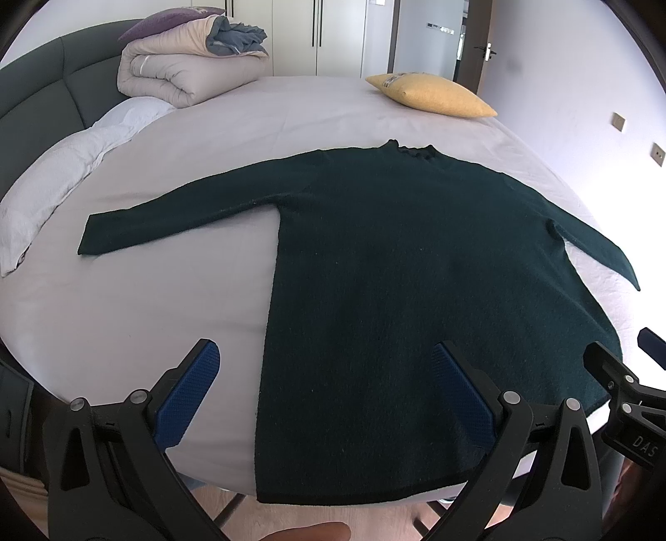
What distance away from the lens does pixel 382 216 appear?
394 mm

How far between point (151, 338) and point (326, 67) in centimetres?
254.4

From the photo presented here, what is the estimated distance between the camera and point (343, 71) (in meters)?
1.863

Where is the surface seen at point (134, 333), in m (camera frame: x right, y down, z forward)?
(-0.250, 0.083, 0.260)

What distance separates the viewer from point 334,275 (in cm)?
32.2

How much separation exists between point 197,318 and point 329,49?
252.2 cm

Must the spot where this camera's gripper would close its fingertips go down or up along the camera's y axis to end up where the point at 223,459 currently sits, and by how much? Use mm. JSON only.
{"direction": "down", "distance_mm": 146}

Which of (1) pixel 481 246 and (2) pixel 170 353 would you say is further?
(1) pixel 481 246

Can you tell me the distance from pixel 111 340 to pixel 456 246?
0.517 meters

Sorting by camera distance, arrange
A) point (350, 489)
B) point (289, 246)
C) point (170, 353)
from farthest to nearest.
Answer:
point (289, 246)
point (170, 353)
point (350, 489)

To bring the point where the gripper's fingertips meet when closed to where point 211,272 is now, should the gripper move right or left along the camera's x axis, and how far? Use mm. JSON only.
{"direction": "left", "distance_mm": 158}

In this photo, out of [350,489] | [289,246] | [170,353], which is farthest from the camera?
[289,246]

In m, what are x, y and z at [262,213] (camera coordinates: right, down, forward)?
(-0.104, -0.092, 0.407)

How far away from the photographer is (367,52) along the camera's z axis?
168.8 cm

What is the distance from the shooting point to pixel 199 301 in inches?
11.80

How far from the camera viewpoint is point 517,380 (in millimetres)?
225

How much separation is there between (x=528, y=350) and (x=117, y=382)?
522mm

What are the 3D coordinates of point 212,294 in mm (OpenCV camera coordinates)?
(-146, 32, 309)

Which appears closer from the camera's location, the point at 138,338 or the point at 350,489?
the point at 350,489

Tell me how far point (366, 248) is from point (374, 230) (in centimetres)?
4.0

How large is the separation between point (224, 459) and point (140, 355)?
164 mm

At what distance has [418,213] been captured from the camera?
1.314ft

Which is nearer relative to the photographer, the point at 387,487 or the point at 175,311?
the point at 387,487

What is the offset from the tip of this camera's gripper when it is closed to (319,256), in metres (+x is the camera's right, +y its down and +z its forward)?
(-0.008, -0.053, 0.211)

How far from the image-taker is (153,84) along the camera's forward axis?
851 mm

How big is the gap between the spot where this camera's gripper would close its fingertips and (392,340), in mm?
160

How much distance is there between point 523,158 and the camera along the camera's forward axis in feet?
2.299
